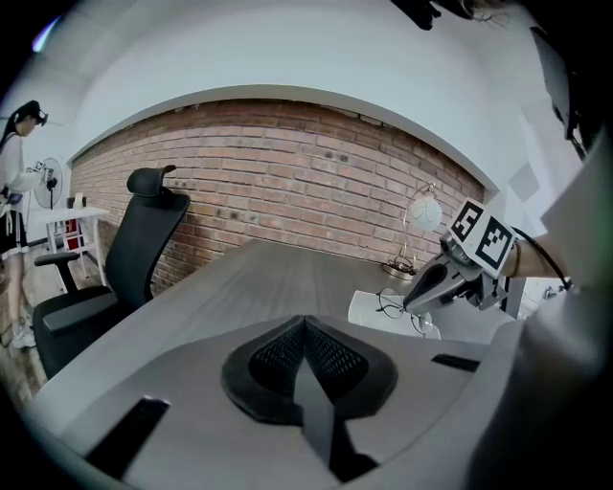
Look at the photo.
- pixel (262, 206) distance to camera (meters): 0.648
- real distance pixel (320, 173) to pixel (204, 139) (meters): 0.642
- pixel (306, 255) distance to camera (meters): 0.595
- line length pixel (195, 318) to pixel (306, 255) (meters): 0.462
